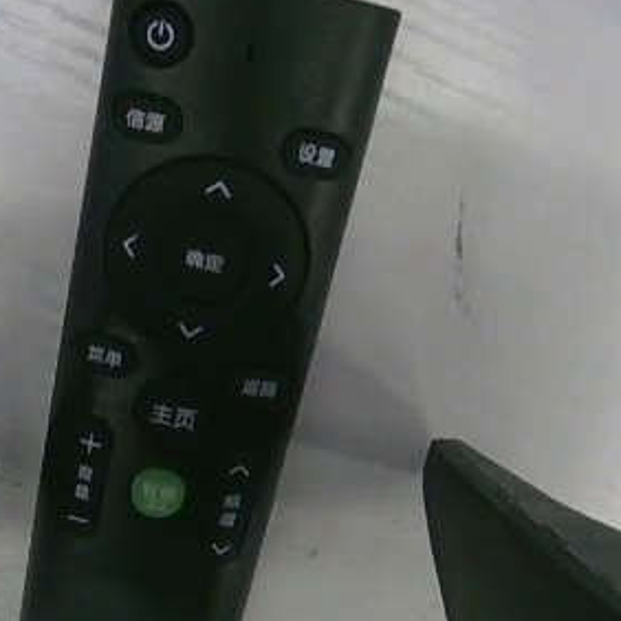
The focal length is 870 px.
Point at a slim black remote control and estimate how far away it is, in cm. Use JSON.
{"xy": [241, 84], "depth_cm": 12.4}
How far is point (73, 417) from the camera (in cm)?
14.2
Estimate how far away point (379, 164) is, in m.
0.141
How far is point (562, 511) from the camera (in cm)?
10.6
